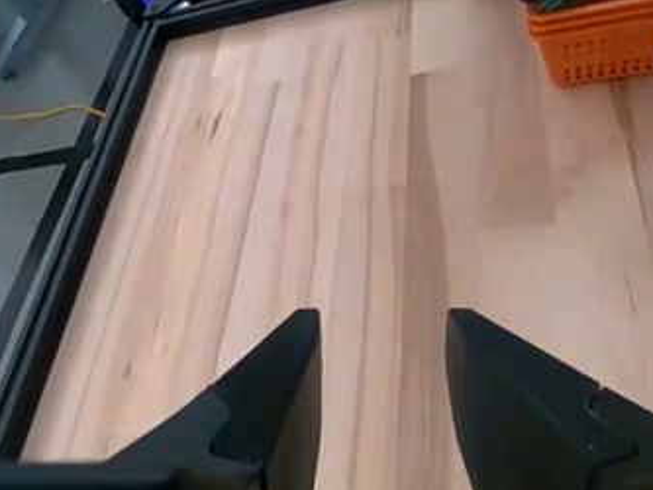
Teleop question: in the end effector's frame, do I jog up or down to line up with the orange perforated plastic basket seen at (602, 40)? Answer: Shift up.
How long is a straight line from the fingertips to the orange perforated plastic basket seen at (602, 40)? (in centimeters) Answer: Estimated at 34.4 centimeters.
